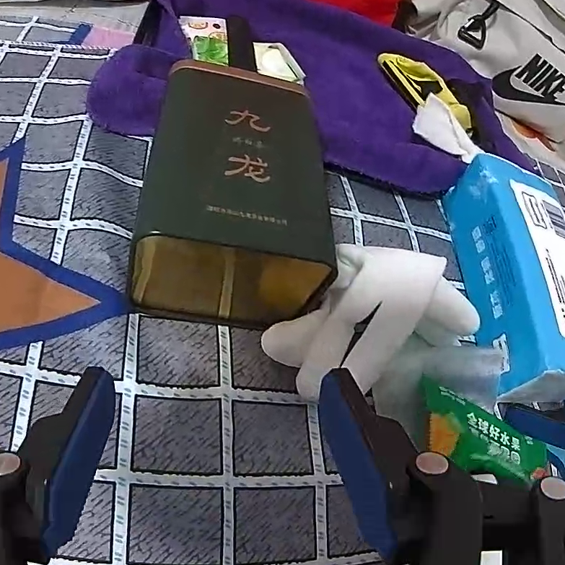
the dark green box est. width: 7 centimetres.
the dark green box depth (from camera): 16 centimetres.
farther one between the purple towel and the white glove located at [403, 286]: The purple towel.
